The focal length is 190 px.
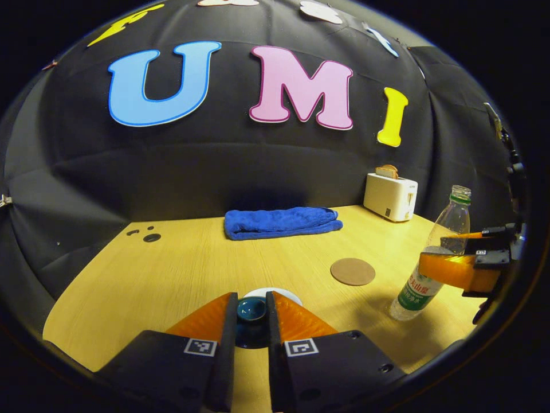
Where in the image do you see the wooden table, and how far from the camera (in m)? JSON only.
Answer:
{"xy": [156, 281], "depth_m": 0.266}

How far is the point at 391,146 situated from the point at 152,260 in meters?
0.95

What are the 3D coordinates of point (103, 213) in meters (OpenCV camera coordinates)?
(-0.574, 0.023, 0.408)

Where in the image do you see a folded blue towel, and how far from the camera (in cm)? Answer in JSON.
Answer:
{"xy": [282, 222], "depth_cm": 55.0}

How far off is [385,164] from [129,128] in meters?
0.93

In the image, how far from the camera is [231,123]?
43.5 centimetres

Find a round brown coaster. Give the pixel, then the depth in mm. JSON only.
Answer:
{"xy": [352, 271], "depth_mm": 325}

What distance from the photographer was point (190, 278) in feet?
0.97

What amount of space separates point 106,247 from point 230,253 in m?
0.38

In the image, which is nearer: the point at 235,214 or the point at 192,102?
the point at 192,102

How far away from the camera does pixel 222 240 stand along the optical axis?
457mm

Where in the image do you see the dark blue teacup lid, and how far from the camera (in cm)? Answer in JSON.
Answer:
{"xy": [251, 310], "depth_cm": 11.6}

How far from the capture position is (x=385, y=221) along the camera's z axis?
579 millimetres

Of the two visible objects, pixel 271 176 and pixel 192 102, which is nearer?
pixel 192 102

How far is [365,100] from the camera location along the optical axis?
0.50m

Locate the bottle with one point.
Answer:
(448, 221)

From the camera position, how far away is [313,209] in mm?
620

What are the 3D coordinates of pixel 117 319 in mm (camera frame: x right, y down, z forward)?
(-236, 206, 145)

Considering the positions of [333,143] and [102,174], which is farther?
[333,143]

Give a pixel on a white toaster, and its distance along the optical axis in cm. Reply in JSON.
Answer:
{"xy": [391, 197], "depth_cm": 55.6}

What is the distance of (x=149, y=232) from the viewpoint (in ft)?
1.53

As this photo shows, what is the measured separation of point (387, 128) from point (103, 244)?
120.1 cm

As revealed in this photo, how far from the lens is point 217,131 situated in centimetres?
43.3
